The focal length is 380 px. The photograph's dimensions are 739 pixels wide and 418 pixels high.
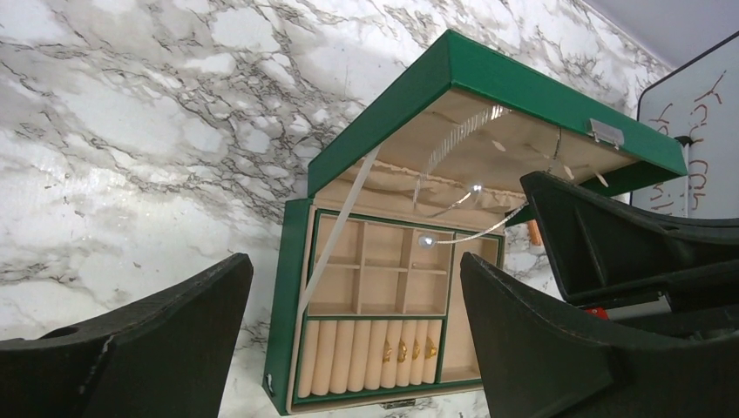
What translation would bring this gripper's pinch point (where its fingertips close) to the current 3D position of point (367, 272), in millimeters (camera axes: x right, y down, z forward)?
(2, 35, 195)

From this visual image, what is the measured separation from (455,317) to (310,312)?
6.47 inches

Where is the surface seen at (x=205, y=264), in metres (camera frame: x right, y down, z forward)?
(-0.142, 0.043, 0.316)

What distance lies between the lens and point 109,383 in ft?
0.22

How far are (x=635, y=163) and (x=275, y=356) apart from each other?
0.33 metres

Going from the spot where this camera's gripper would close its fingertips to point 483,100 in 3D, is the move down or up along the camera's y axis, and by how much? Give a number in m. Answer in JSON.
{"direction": "up", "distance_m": 0.077}

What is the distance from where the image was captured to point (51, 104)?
267 mm

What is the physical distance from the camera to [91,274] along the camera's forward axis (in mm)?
278

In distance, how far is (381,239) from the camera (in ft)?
1.16

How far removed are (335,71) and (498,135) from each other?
201 mm

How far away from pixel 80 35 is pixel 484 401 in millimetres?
552

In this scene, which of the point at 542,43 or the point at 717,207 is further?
the point at 542,43

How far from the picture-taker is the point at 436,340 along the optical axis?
36.6 centimetres

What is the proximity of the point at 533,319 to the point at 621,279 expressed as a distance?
0.540 ft

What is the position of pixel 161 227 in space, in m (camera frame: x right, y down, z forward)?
(-0.170, 0.011, 0.300)

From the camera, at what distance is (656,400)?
53mm

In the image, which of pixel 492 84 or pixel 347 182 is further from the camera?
pixel 347 182

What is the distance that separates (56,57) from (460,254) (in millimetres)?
377

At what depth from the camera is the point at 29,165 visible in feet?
0.85

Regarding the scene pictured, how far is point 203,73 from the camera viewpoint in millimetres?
317

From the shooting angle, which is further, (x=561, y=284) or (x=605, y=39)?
(x=605, y=39)

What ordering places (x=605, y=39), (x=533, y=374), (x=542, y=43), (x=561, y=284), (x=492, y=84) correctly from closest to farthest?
(x=533, y=374)
(x=492, y=84)
(x=561, y=284)
(x=542, y=43)
(x=605, y=39)

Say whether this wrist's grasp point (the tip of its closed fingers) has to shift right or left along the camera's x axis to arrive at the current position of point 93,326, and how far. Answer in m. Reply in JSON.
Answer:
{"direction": "left", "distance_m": 0.050}

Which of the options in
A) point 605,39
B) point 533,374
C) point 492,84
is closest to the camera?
point 533,374

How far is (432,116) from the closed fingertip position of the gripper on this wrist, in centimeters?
10.9

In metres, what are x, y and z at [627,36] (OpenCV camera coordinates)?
(0.445, -0.311, 0.653)

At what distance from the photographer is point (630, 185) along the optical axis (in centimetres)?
30.3
